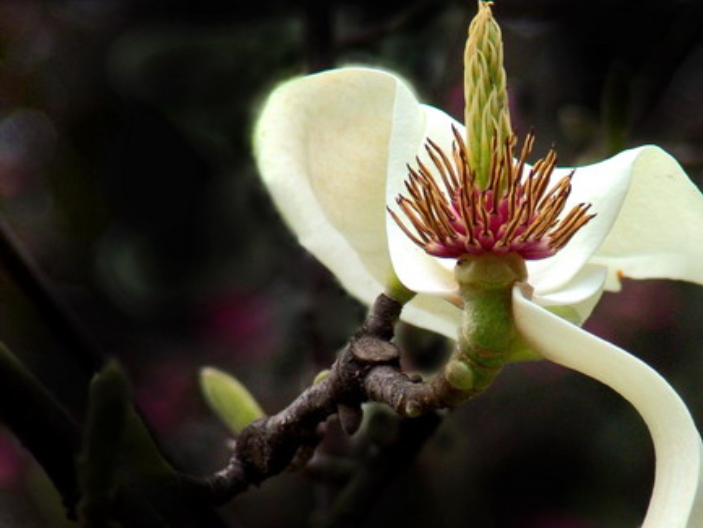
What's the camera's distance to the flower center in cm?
26.5
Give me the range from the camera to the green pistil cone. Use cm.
26.2
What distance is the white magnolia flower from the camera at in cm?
26.6
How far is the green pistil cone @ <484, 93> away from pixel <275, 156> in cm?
3.7
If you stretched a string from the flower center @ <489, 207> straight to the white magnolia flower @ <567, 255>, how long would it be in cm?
1.3
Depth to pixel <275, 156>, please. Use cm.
28.2
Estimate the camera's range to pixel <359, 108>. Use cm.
27.8
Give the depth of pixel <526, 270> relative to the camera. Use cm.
26.8
